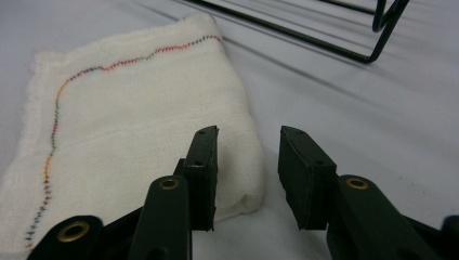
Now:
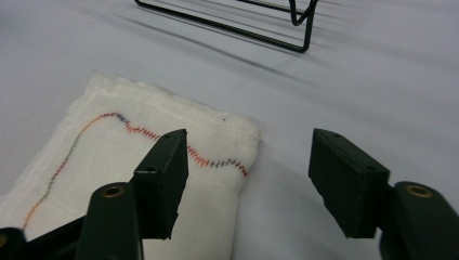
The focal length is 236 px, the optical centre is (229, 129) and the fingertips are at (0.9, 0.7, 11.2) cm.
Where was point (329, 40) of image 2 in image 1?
[402, 48]
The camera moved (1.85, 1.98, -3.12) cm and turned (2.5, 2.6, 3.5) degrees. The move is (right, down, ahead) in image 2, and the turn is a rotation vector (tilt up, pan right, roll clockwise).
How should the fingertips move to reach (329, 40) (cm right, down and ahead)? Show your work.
Match in image 1: (402, 48)
Lens distortion: small
With the camera's turn undone = (402, 48) rotated by (-2.5, -2.6, -3.5) degrees = (379, 52)
Shift in x = 379 − 329 = 50 px
Pixels from centre = 379 − 229 = 150 px
Depth = (focal length × move right − pixels from centre × move ahead) ÷ shift = (236 × 1.85 − 150 × (-3.12)) ÷ 50 = (436.6 − (-468)) ÷ 50 = 904.6 ÷ 50 = 18.1 cm
Right of the camera ≈ 7.8 cm
Down from the camera ≈ -6.9 cm
From the fingertips = (right, down, depth) − fingertips = (7.8, -6.9, 18.1) − (0.9, 0.7, 11.2) = (6.9, -7.6, 6.9) cm
Would the fingertips close on that exact spot? no
